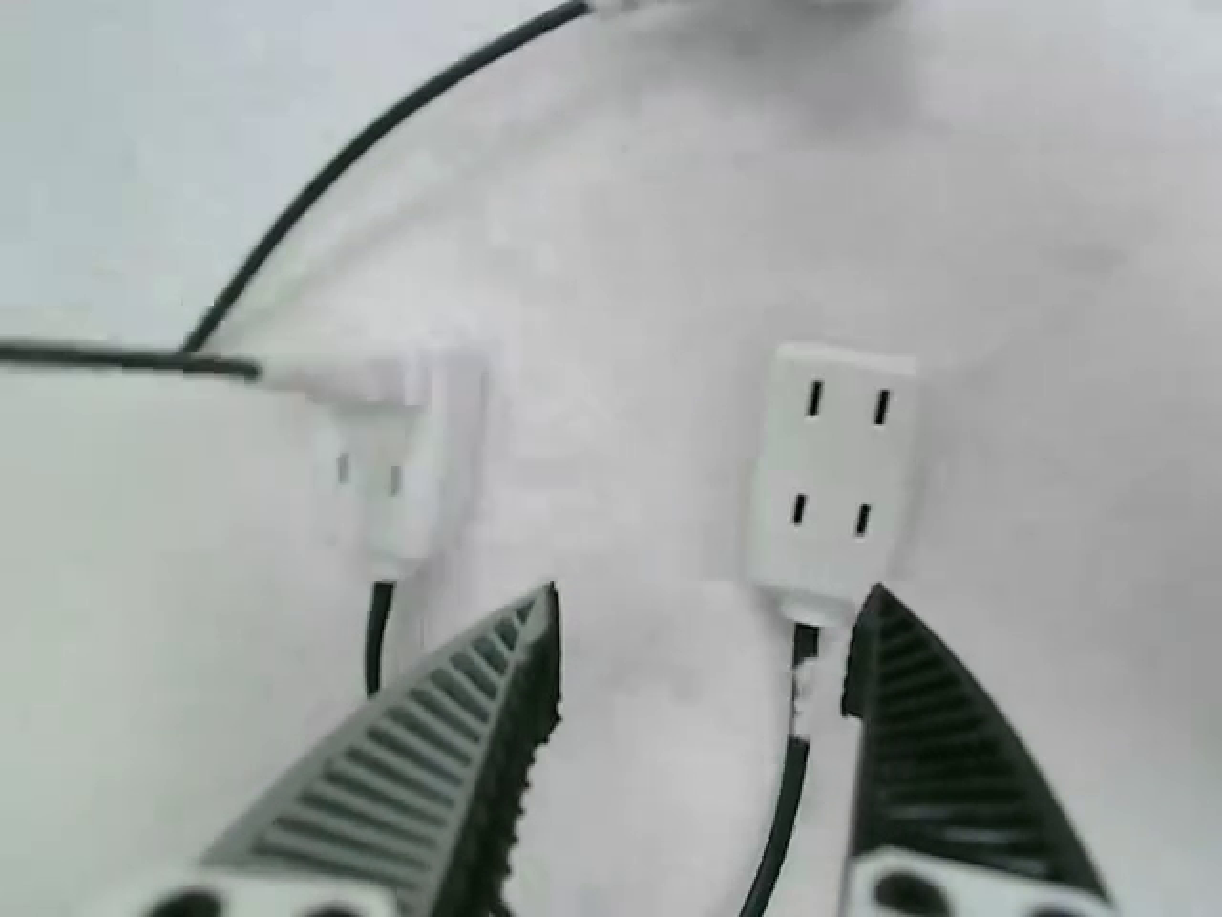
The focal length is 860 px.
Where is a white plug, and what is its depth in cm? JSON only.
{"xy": [833, 469], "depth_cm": 18.3}
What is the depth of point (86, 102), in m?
0.201
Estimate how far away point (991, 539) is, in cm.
18.0
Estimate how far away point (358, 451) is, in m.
0.193
